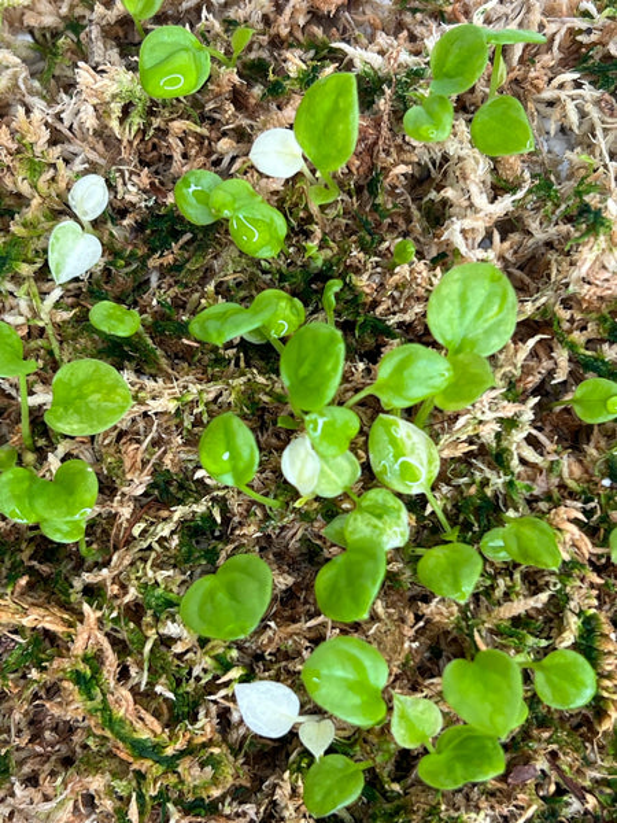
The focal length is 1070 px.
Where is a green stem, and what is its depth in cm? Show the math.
Pixel: (44, 320)
Opposite edges: (30, 277), (61, 364)
Apparent size = sqrt((61 - 30)**2 + (364 - 277)**2) = 92 px
True size ~ 1.7 cm
Depth = focal length * true size / apparent size = 1070 * 1.7 / 92 = 19.8 cm
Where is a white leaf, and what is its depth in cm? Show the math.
Pixel: (268, 707)
Opposite edges: (235, 689), (296, 722)
Apparent size = sqrt((296 - 235)**2 + (722 - 689)**2) = 69 px
True size ~ 1.2 cm
Depth = focal length * true size / apparent size = 1070 * 1.2 / 69 = 18.6 cm
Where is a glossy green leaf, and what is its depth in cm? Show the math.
Pixel: (329, 121)
Opposite edges: (321, 170), (337, 73)
Apparent size = sqrt((337 - 321)**2 + (170 - 73)**2) = 98 px
True size ~ 1.7 cm
Depth = focal length * true size / apparent size = 1070 * 1.7 / 98 = 18.6 cm
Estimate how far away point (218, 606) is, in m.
0.175
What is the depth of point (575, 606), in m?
0.188
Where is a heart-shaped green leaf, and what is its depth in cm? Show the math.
Pixel: (462, 759)
Opposite edges: (418, 771), (501, 748)
Apparent size = sqrt((501 - 418)**2 + (771 - 748)**2) = 86 px
True size ~ 1.4 cm
Depth = focal length * true size / apparent size = 1070 * 1.4 / 86 = 17.4 cm
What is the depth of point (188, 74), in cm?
19.1
